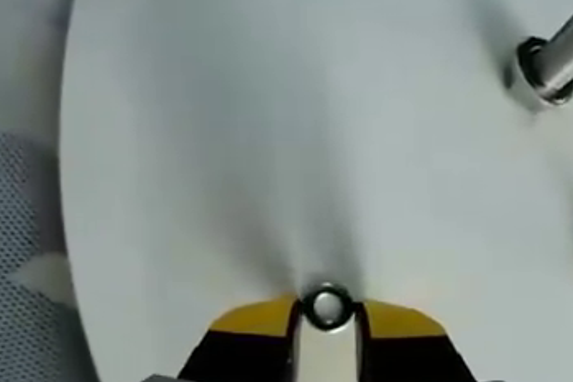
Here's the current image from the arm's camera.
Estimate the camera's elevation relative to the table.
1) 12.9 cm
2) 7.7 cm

1

